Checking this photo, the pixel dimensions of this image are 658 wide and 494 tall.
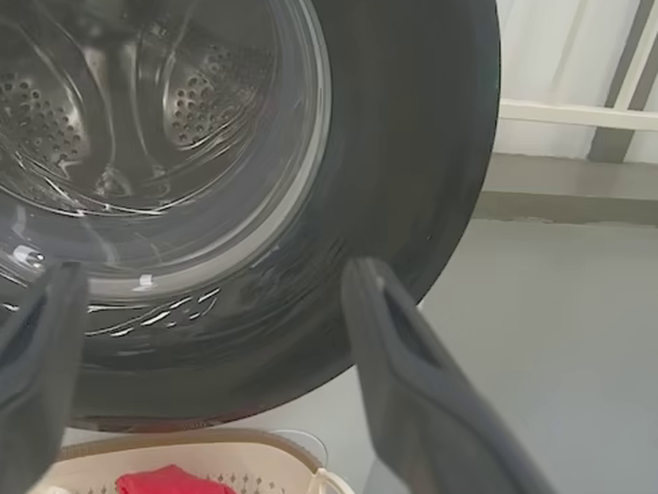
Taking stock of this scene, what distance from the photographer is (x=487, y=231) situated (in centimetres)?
156.8

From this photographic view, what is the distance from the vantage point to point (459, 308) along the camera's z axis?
1.241m

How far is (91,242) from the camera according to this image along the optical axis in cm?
53.1

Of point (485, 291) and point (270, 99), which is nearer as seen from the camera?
point (270, 99)

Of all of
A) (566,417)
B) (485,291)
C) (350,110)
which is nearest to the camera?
(350,110)

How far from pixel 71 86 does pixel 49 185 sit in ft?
0.286

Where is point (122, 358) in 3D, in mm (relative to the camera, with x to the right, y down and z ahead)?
(-164, 91, 514)

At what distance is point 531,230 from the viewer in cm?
163.1

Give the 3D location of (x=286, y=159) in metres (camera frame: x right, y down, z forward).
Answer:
(-0.032, -0.066, 0.510)

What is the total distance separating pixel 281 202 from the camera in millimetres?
517

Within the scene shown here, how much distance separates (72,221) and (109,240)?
0.035 m

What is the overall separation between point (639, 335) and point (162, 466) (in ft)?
3.183

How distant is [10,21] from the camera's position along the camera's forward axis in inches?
17.65

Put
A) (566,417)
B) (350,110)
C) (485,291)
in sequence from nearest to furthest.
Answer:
(350,110) < (566,417) < (485,291)

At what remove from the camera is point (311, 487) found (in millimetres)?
626

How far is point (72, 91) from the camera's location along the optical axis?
1.609ft

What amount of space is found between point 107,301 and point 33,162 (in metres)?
0.131

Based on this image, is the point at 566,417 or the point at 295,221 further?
the point at 566,417

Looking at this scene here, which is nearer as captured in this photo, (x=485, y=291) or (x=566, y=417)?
(x=566, y=417)

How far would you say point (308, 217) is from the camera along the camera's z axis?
503mm

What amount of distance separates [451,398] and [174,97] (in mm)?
468

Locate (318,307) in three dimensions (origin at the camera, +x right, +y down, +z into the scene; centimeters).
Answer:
(-0.9, 4.8, 51.7)

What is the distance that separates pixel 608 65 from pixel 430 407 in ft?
6.354
